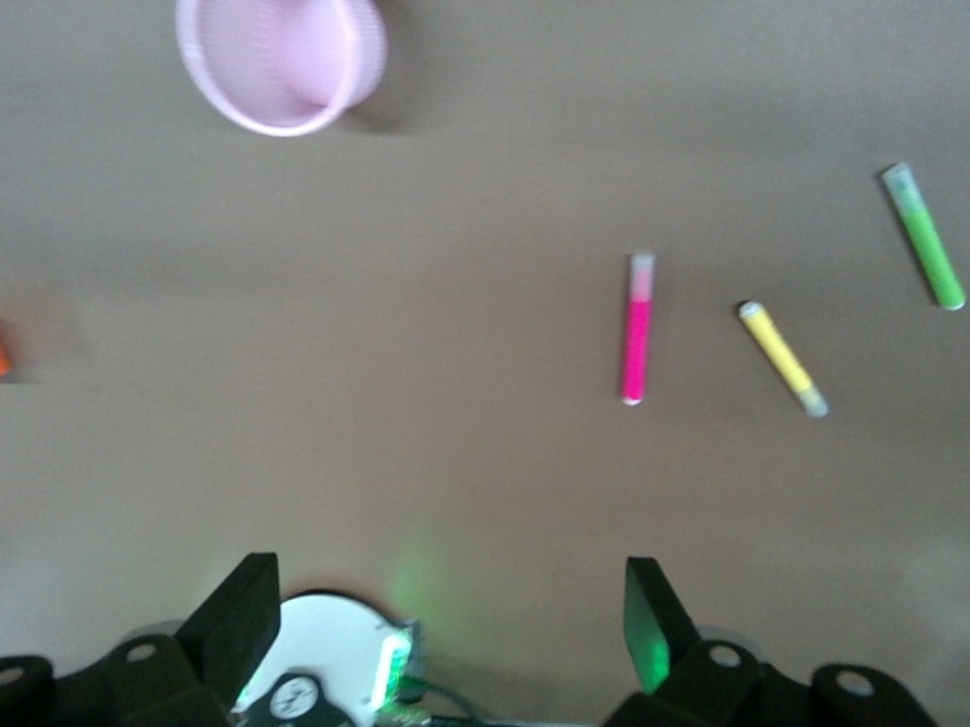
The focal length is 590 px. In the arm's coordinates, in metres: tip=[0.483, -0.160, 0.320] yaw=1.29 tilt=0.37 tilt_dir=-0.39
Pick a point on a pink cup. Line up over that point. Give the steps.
Pink cup: at (281, 62)
Where the gripper would land: (491, 263)
Gap right in the picture ≈ -0.136 m
Gap up in the picture ≈ 0.143 m
Picture right, in the arm's axes = (cos(yaw), sin(yaw)) = (cos(1.29), sin(1.29)) = (0.277, 0.961)
Picture up, in the arm's axes = (-sin(yaw), cos(yaw)) = (-0.961, 0.277)
Move = gap right × picture right + gap up × picture up = -0.136 × (0.277, 0.961) + 0.143 × (-0.961, 0.277) = (-0.175, -0.091) m
Target = tip + move = (0.483, -0.160) + (-0.175, -0.091) = (0.308, -0.251) m
Distance to move = √((-0.175)² + (-0.091)²) = 0.197 m
Lined up already (within 0.02 m)? 0.197 ≥ 0.02, so no
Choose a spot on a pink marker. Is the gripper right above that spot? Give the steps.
Pink marker: at (637, 349)
Where the gripper would land: (491, 263)
Gap right in the picture ≈ 0.119 m
Gap up in the picture ≈ -0.072 m
Picture right, in the arm's axes = (cos(yaw), sin(yaw)) = (cos(1.29), sin(1.29)) = (0.277, 0.961)
Picture up, in the arm's axes = (-sin(yaw), cos(yaw)) = (-0.961, 0.277)
Move = gap right × picture right + gap up × picture up = 0.119 × (0.277, 0.961) + (-0.072) × (-0.961, 0.277) = (0.102, 0.094) m
Target = tip + move = (0.483, -0.160) + (0.102, 0.094) = (0.585, -0.066) m
Distance to move = √(0.102² + 0.094²) = 0.139 m
Lined up (within 0.02 m)? 0.139 ≥ 0.02, so no
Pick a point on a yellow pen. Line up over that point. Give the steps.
Yellow pen: at (779, 355)
Where the gripper would land: (491, 263)
Gap right in the picture ≈ 0.237 m
Gap up in the picture ≈ -0.078 m
Picture right, in the arm's axes = (cos(yaw), sin(yaw)) = (cos(1.29), sin(1.29)) = (0.277, 0.961)
Picture up, in the arm's axes = (-sin(yaw), cos(yaw)) = (-0.961, 0.277)
Move = gap right × picture right + gap up × picture up = 0.237 × (0.277, 0.961) + (-0.078) × (-0.961, 0.277) = (0.141, 0.206) m
Target = tip + move = (0.483, -0.160) + (0.141, 0.206) = (0.624, 0.046) m
Distance to move = √(0.141² + 0.206²) = 0.250 m
Lined up already (within 0.02 m)? 0.250 ≥ 0.02, so no
